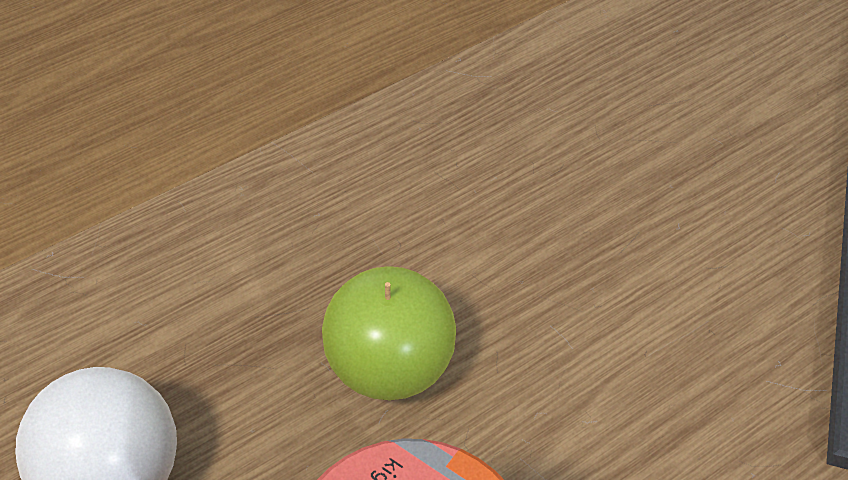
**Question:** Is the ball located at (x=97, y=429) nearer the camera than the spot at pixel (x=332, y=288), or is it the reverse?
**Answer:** The ball located at (x=97, y=429)

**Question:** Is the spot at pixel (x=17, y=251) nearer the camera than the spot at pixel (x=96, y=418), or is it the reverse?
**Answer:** The spot at pixel (x=96, y=418)

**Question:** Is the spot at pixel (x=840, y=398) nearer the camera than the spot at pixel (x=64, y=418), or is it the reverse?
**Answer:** The spot at pixel (x=64, y=418)

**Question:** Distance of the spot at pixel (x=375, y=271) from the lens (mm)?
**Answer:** Around 493 millimeters

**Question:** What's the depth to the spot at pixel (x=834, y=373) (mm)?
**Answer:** Around 517 millimeters

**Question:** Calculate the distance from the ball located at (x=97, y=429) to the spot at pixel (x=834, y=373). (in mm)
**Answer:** Around 344 millimeters

